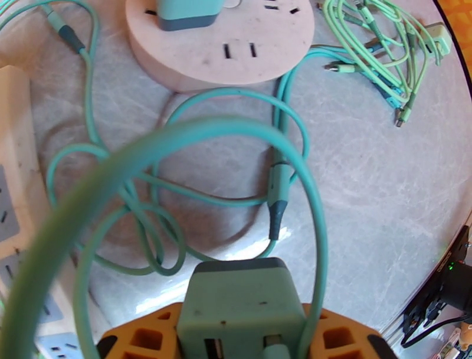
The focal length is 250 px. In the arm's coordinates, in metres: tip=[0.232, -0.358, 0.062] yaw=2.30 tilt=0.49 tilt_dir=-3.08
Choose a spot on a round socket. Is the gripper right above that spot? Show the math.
Round socket: at (236, 56)
Going straight down, the gripper lands at: (214, 265)
Gap right in the image ~ 0.003 m
Gap up in the image ~ 0.105 m
Image right, in the arm's axes = (cos(yaw), sin(yaw)) = (cos(2.30), sin(2.30)) = (-0.666, 0.746)
Image up, in the arm's axes = (-sin(yaw), cos(yaw)) = (-0.746, -0.666)
Move = gap right * image right + gap up * image up = 0.003 * (-0.666, 0.746) + 0.105 * (-0.746, -0.666) = (-0.080, -0.068) m
Target = tip + move = (0.232, -0.358) + (-0.080, -0.068) = (0.152, -0.426) m
Distance to move = sqrt((-0.080)**2 + (-0.068)**2) = 0.105 m
Lined up (within 0.02 m)? 0.105 >= 0.02, so no
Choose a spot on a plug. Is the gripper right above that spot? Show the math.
Plug: at (236, 300)
Going straight down, the gripper lands at: (214, 265)
Gap right in the image ~ -0.008 m, after correcting for the viewing angle (in raw pixels, the point is right of the landing spot)
Gap up in the image ~ 0.017 m, after correcting for the viewing angle (in raw pixels, the point is below the landing spot)
Image right, in the arm's axes = (cos(yaw), sin(yaw)) = (cos(2.30), sin(2.30)) = (-0.666, 0.746)
Image up, in the arm's axes = (-sin(yaw), cos(yaw)) = (-0.746, -0.666)
Move = gap right * image right + gap up * image up = -0.008 * (-0.666, 0.746) + 0.017 * (-0.746, -0.666) = (-0.007, -0.017) m
Target = tip + move = (0.232, -0.358) + (-0.007, -0.017) = (0.225, -0.375) m
Distance to move = sqrt((-0.007)**2 + (-0.017)**2) = 0.018 m
Lined up (within 0.02 m)? 0.018 < 0.02, so yes
